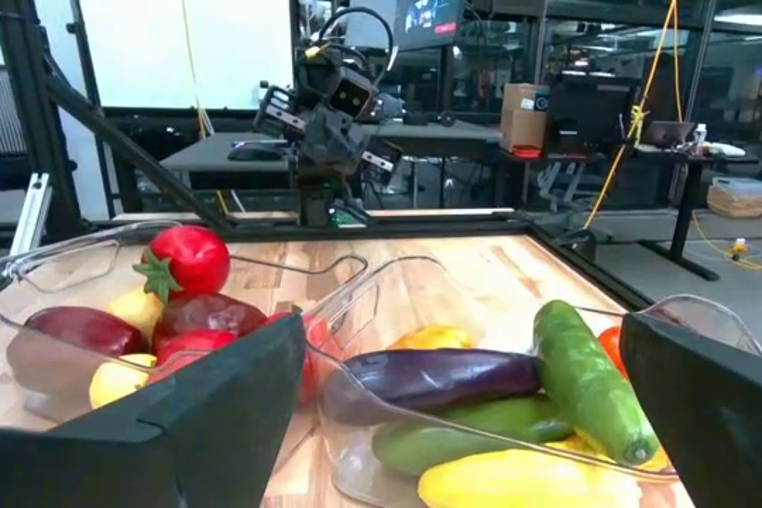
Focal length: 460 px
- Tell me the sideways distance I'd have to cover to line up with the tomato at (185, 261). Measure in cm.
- 21.2 centimetres to the left
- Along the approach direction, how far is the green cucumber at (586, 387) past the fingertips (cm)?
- about 9.4 centimetres
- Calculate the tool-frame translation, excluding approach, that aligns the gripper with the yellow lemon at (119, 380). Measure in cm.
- 21.2 centimetres to the left, 12.4 centimetres down
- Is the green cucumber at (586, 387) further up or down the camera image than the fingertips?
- down
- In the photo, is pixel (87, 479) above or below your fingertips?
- below
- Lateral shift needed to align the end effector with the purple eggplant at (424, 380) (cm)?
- 1.3 centimetres to the left
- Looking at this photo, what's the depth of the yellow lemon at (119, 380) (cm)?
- about 29.7 centimetres
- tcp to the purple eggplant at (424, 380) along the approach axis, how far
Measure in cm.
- about 13.6 centimetres
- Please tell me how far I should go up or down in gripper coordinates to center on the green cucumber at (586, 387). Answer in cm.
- 8.5 centimetres down
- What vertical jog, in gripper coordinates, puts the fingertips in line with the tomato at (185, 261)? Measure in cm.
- 8.2 centimetres down
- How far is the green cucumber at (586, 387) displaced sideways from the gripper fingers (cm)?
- 6.8 centimetres to the right
